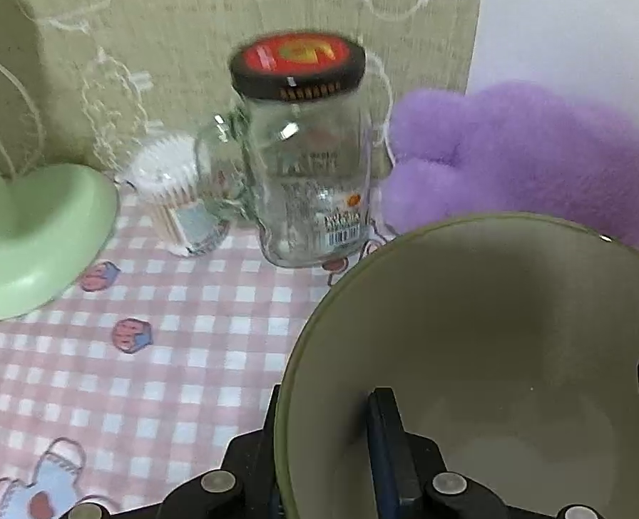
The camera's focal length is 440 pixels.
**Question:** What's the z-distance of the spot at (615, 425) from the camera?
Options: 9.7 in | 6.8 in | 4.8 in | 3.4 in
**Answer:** 4.8 in

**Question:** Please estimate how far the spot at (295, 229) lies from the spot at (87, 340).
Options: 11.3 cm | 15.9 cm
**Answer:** 15.9 cm

